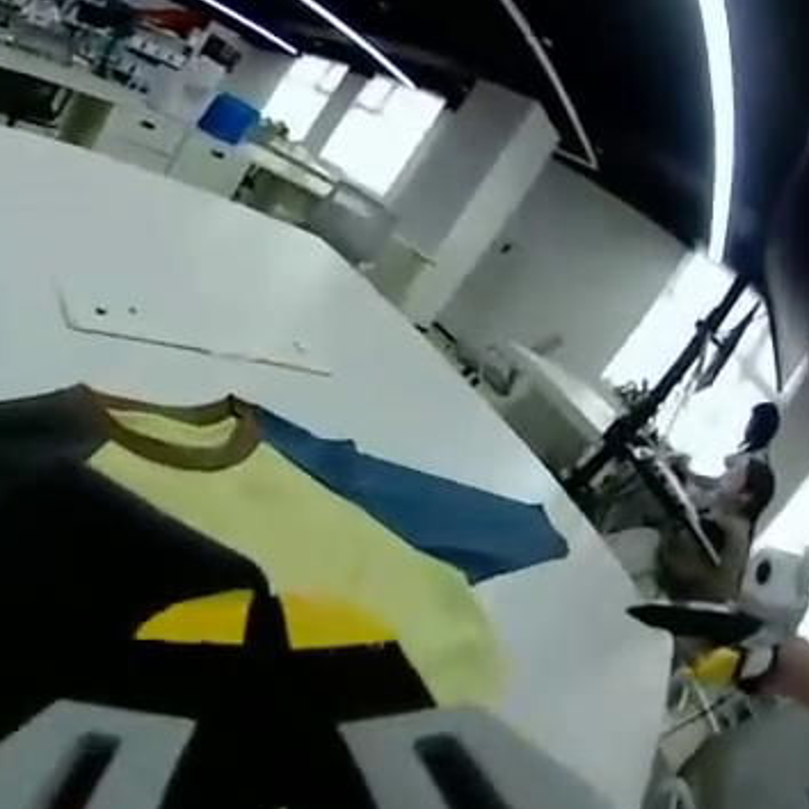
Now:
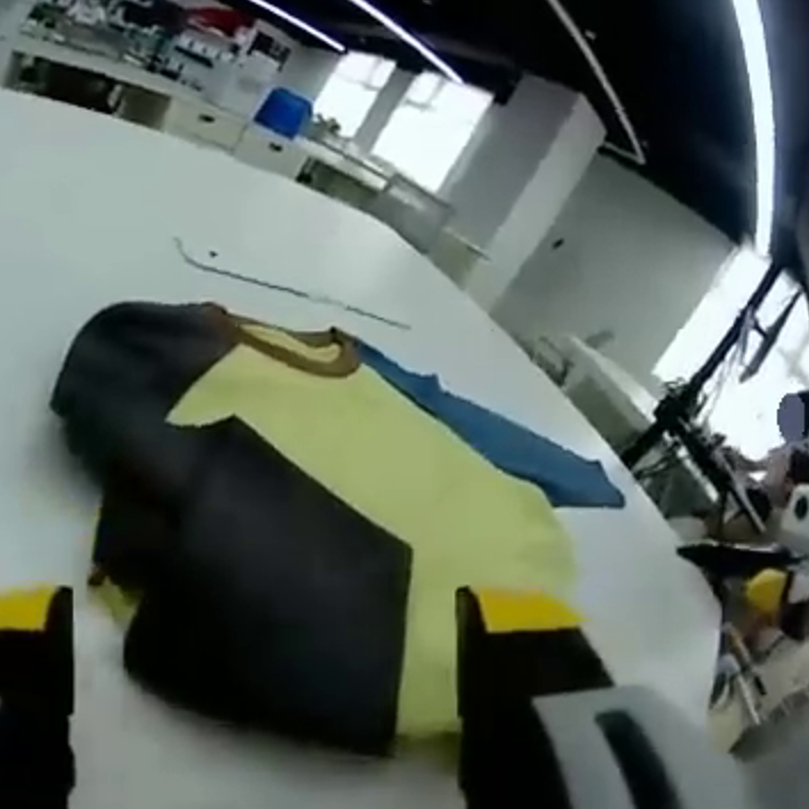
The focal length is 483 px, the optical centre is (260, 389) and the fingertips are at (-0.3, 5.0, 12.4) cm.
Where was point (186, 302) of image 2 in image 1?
[52, 391]
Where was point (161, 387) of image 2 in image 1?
[1, 518]
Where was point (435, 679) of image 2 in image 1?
out of view
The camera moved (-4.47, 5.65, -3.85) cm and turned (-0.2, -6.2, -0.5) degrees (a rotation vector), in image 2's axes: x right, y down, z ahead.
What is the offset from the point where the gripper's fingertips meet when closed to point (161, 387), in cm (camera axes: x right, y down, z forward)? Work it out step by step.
Match in image 1: (1, 518)
Lens distortion: too large to triangulate
Estimated depth ≈ 24.0 cm
Right of the camera = (x − centre x) × depth / focal length = (161 − 260) × 24.0 / 483 = -4.9 cm
Down from the camera = (y − centre y) × depth / focal length = (387 − 389) × 24.0 / 483 = -0.1 cm
Offset = (right, down, depth) − fingertips = (-4.9, -0.1, 24.0) − (-0.3, 5.0, 12.4) = (-4.6, -5.1, 11.6) cm
Between the fingers? no
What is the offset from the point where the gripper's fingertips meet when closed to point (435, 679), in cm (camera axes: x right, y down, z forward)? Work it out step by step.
Match in image 1: out of view, so can't triangulate
Estimated depth ≈ 13.5 cm
Right of the camera ≈ 6.0 cm
Down from the camera ≈ 9.9 cm
Offset = (right, down, depth) − fingertips = (6.0, 9.9, 13.5) − (-0.3, 5.0, 12.4) = (6.3, 4.9, 1.1) cm
Between the fingers? no
